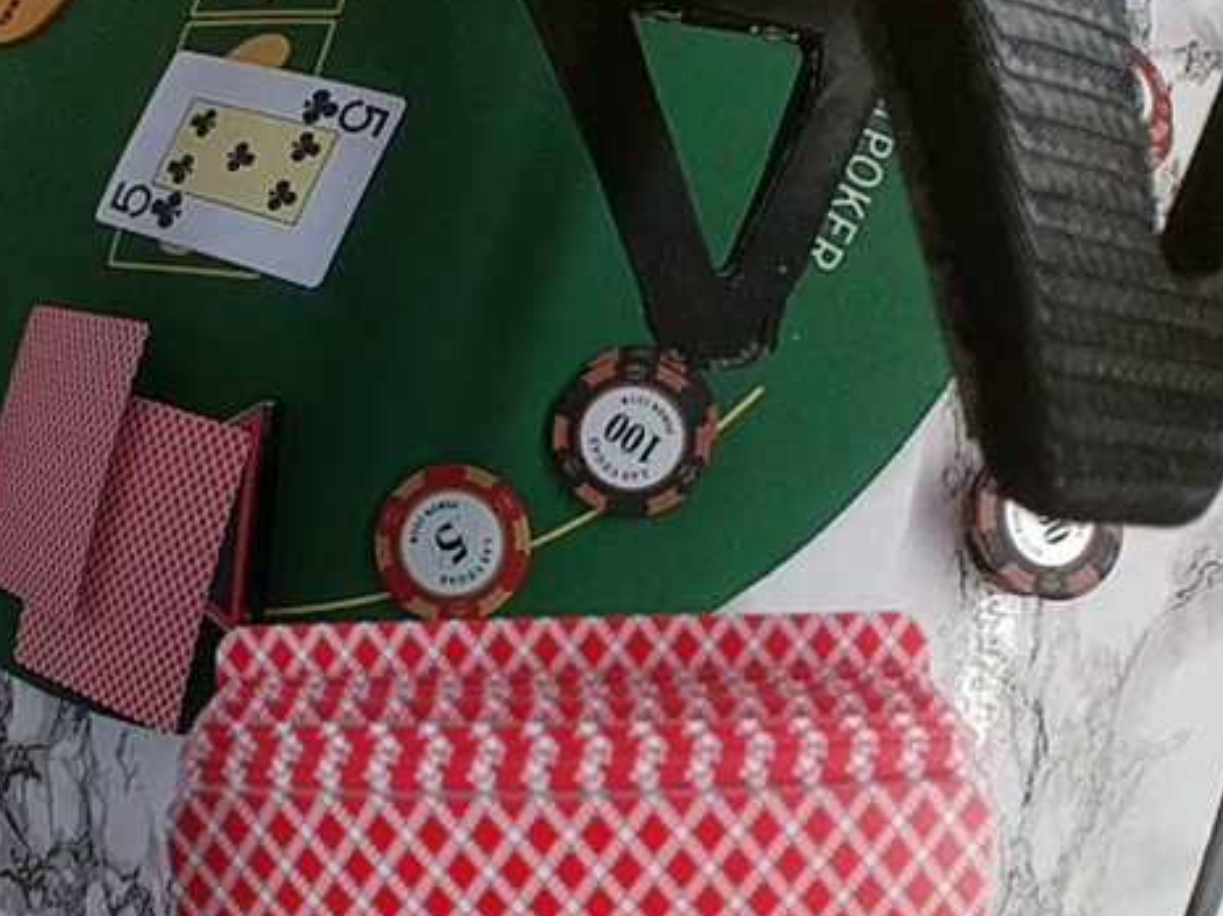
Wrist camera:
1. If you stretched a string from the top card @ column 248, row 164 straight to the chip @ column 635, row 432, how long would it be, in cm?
14.4
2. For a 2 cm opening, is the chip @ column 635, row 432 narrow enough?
No
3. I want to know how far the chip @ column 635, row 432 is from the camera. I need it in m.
0.221
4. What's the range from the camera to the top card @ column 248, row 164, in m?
0.234
